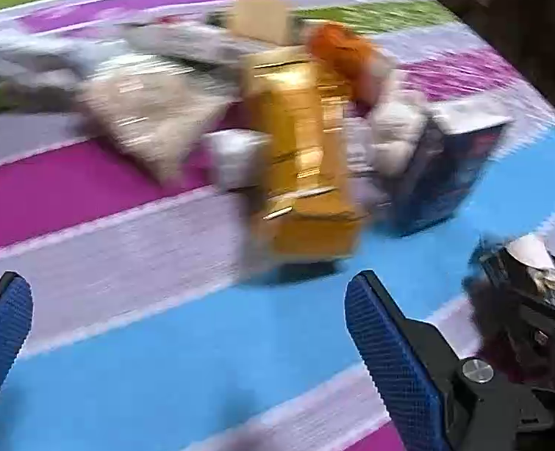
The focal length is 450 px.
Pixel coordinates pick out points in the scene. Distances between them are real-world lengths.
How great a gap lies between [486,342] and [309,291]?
0.10 metres

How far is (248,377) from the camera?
0.19 m

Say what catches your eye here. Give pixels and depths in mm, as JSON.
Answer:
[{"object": "gold box", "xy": [297, 143], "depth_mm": 205}, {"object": "orange packet", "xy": [346, 51], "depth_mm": 295}]

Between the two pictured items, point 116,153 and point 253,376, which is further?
point 116,153

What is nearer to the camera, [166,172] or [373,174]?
[166,172]

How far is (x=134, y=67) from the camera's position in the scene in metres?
0.25

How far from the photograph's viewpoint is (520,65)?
1646mm

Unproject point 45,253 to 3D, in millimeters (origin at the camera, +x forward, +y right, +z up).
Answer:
(201, -113, -17)

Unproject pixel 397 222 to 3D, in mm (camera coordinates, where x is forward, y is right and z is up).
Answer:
(240, 65, 0)

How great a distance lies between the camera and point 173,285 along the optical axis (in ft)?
0.68

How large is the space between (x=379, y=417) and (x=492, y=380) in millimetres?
115

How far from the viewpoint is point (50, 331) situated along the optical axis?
0.18 metres

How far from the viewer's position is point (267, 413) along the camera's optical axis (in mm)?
177

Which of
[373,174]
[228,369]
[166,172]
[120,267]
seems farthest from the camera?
[373,174]

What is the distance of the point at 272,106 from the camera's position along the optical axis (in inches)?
8.50

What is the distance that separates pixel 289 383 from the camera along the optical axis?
7.35 inches

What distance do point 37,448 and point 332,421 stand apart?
0.392 feet

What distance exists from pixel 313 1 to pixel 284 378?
393mm
